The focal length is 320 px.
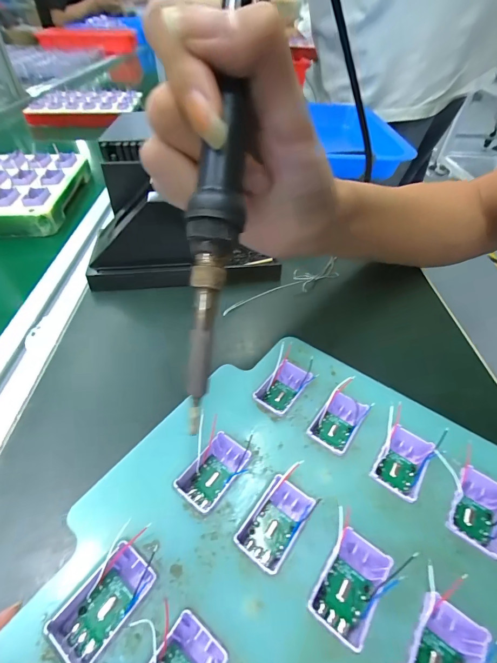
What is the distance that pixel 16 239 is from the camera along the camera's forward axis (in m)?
0.342

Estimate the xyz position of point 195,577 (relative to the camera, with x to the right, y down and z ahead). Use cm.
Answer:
(-1.9, 8.7, 11.4)

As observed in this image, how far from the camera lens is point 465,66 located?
1.910ft

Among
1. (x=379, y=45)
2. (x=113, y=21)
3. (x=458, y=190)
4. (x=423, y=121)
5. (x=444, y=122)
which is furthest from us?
(x=113, y=21)

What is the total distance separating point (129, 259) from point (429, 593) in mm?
272

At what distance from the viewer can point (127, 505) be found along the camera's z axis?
0.129m

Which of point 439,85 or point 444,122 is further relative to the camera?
point 444,122

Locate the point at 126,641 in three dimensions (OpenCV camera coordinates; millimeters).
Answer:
(-38, 97, 102)

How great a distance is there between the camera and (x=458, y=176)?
2271 mm

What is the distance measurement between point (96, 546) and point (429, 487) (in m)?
0.135

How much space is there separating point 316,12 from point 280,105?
66.9 cm

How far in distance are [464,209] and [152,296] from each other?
0.278 metres

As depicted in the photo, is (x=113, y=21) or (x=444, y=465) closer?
(x=444, y=465)

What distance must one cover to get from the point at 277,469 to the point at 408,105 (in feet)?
2.327

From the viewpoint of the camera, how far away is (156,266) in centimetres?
26.9

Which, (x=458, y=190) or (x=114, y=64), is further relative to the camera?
(x=114, y=64)

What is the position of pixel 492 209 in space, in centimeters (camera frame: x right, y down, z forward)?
(21.0, -10.5, 27.9)

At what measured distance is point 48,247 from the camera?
354 millimetres

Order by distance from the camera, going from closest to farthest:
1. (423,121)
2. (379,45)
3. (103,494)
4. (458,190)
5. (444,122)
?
(103,494) < (458,190) < (379,45) < (423,121) < (444,122)

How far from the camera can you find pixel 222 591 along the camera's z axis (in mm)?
111

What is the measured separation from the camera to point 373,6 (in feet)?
1.742

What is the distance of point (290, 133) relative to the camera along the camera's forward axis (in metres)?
0.130

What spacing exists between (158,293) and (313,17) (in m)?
0.652
